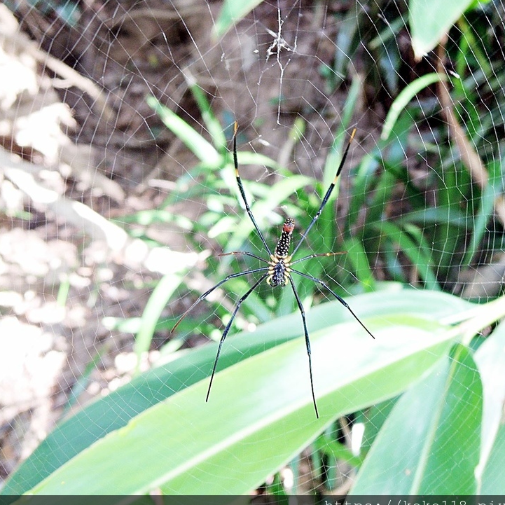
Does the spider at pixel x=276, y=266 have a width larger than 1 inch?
yep
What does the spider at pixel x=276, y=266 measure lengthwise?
~5.7 inches
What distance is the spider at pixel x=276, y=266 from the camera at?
~10.1 inches
